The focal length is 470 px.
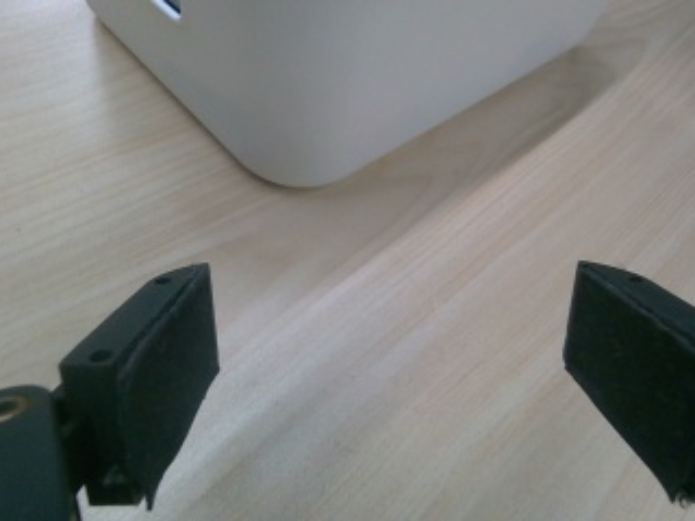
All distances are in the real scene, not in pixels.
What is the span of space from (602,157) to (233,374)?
0.725ft

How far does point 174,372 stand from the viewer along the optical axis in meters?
0.08

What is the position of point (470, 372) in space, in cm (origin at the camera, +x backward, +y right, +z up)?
(-17.0, 4.4, -4.0)

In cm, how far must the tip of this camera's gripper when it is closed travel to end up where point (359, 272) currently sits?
7.2

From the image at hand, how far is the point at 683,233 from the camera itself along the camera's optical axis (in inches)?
9.09

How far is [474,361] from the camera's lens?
0.17m

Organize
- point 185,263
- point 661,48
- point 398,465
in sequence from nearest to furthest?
point 398,465, point 185,263, point 661,48

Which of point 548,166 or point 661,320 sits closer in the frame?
point 661,320

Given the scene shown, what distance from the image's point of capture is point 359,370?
163 millimetres

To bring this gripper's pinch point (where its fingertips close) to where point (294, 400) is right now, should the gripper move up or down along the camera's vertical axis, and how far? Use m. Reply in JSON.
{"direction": "down", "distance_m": 0.038}

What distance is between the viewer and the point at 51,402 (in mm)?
64

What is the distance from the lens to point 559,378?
0.575ft

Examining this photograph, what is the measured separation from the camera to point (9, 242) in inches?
6.49

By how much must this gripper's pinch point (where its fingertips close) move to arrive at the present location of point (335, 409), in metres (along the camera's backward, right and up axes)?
(-0.041, -0.013, -0.041)

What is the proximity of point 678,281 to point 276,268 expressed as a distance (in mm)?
181

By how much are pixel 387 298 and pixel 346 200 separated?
4.9 cm

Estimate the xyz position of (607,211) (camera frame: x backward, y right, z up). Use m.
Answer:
(-0.230, 0.127, 0.024)

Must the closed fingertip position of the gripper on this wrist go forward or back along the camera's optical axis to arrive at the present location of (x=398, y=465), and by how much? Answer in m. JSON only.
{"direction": "forward", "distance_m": 0.035}

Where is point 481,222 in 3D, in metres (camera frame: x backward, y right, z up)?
(-0.211, 0.060, 0.017)

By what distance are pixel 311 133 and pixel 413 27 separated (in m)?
0.05

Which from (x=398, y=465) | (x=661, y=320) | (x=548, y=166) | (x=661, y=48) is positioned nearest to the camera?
(x=661, y=320)

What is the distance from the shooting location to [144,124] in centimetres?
20.6

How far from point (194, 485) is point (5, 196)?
128 millimetres

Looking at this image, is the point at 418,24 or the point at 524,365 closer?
the point at 418,24

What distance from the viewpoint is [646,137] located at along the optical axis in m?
0.27

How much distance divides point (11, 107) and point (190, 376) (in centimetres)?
18.0

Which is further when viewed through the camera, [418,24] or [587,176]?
[587,176]
